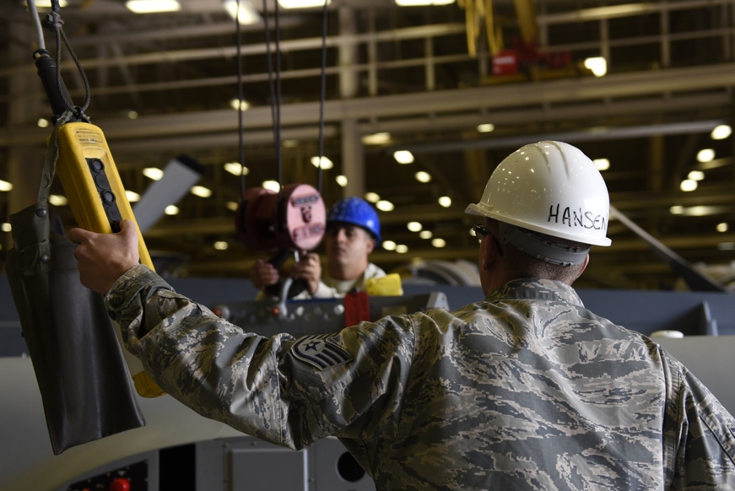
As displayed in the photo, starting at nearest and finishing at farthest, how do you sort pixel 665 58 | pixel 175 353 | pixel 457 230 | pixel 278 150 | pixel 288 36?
1. pixel 175 353
2. pixel 278 150
3. pixel 665 58
4. pixel 288 36
5. pixel 457 230

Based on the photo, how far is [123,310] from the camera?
133cm

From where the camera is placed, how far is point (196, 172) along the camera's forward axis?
485 centimetres

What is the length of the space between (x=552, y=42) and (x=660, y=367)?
11730 mm

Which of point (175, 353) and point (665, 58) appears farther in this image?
point (665, 58)

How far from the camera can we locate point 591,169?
5.56 feet

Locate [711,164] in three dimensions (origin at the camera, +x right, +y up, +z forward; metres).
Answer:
(6.10, 1.44, 14.23)

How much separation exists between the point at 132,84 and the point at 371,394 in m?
12.2

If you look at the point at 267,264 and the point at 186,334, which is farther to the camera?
the point at 267,264

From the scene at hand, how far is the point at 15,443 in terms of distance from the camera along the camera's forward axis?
9.44 ft

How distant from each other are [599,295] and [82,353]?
4.11 metres

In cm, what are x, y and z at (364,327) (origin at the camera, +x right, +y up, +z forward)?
(-1, -14, 136)

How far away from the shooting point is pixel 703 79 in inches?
390

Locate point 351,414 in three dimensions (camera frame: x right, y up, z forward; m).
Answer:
(-0.03, -0.28, 1.31)

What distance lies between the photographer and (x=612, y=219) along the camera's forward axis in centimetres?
1577

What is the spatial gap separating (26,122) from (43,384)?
38.3 feet

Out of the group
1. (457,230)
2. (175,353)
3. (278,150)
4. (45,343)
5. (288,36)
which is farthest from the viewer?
(457,230)

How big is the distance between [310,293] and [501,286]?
2.27m

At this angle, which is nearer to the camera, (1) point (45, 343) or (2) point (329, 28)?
(1) point (45, 343)

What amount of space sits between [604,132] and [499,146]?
137 centimetres

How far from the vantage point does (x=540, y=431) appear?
133 centimetres

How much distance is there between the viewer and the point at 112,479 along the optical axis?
9.79 ft

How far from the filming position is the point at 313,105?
11.1 m
